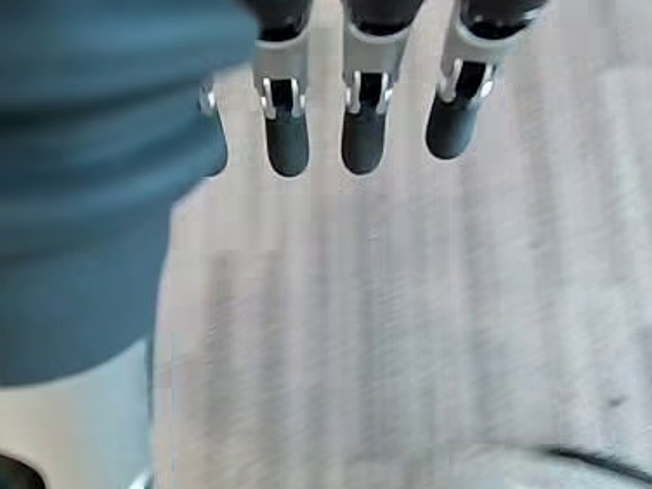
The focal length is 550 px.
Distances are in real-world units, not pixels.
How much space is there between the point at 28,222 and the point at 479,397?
610 millimetres

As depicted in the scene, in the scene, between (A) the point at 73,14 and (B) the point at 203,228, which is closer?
(A) the point at 73,14

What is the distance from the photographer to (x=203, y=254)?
2.175 feet

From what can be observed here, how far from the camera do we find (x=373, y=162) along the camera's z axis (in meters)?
0.222

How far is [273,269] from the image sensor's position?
65.2 centimetres

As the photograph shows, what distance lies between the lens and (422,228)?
66.2 cm

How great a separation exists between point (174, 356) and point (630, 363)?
19.43 inches

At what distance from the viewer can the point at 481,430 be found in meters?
0.590

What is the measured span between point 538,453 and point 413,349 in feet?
0.519

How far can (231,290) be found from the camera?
646 millimetres

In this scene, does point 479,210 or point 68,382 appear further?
point 479,210

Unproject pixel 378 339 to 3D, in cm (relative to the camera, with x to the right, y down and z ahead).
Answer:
(5.8, 10.7, 62.2)

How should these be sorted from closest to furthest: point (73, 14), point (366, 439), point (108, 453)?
point (73, 14) → point (108, 453) → point (366, 439)

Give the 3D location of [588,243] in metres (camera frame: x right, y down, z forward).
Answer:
(0.287, 0.001, 0.654)

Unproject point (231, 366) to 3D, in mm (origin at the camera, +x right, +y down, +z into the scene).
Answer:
(-109, 142, 618)

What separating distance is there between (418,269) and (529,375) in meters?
0.160

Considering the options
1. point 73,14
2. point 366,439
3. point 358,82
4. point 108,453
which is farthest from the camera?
point 366,439

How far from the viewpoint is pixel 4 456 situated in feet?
0.183

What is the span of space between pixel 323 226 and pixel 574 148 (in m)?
0.304

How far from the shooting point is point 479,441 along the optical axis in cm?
58.7

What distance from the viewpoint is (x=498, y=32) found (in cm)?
11.5

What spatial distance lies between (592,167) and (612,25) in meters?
0.196

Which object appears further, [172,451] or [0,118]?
[172,451]
